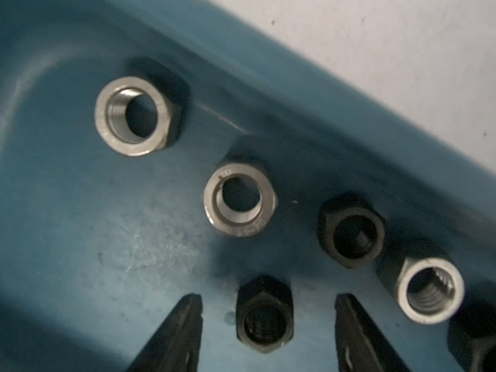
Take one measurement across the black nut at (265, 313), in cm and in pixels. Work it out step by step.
Actual size ≈ 2.0 cm
Edge pixels: (236, 315), (292, 312)
Size in the image = √((292 − 236)² + (315 − 312)²) = 56 px
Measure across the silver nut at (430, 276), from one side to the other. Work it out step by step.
Actual size ≈ 2.2 cm
Edge pixels: (396, 301), (451, 262)
Size in the image = √((451 − 396)² + (301 − 262)²) = 67 px
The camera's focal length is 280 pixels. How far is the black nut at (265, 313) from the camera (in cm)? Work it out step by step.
Distance = focal length × actual size / size in the image = 280 × 2.0 / 56 = 10.0 cm
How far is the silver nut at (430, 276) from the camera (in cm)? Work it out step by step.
Distance = focal length × actual size / size in the image = 280 × 2.2 / 67 = 9.2 cm
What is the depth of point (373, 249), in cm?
9.3
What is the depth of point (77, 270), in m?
0.107
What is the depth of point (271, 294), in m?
0.098
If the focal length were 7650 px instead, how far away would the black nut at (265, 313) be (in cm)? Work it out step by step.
Distance = focal length × actual size / size in the image = 7650 × 2.0 / 56 = 273.2 cm
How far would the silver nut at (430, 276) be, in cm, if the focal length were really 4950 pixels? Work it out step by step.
Distance = focal length × actual size / size in the image = 4950 × 2.2 / 67 = 162.5 cm
